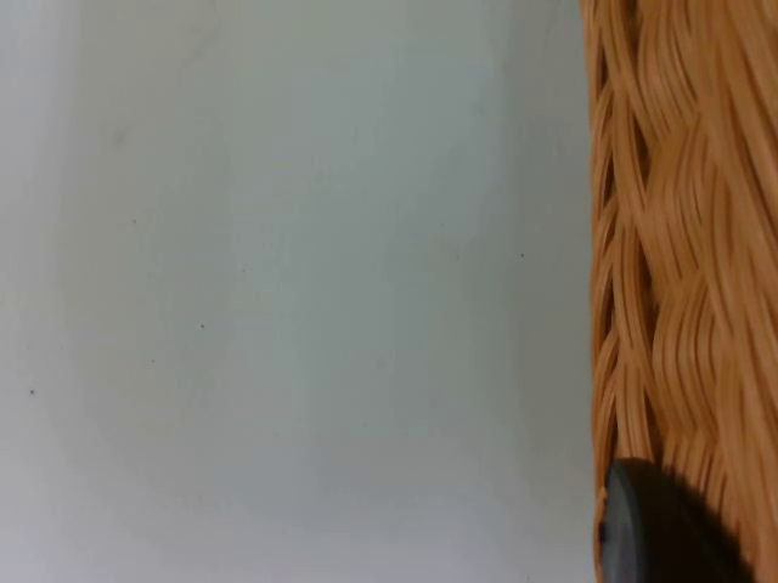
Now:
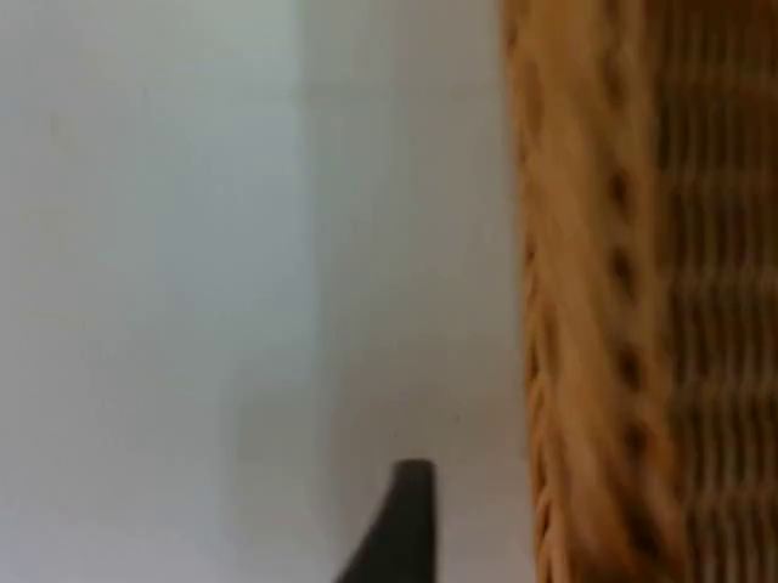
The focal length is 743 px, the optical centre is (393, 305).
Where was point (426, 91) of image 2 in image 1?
out of view
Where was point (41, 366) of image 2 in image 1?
out of view
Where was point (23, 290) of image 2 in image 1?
out of view
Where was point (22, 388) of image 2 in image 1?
out of view
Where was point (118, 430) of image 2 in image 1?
out of view
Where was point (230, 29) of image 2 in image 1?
out of view
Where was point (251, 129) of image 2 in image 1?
out of view
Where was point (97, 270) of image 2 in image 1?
out of view
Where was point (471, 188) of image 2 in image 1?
out of view
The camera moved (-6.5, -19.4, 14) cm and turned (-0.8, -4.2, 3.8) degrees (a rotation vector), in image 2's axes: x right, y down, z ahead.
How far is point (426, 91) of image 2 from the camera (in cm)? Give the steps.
Same point in image 1: out of view, so can't triangulate
Depth by eye ≈ 19.5 cm
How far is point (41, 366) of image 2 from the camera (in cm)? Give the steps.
Same point in image 1: out of view, so can't triangulate
Depth by eye ≈ 16.2 cm
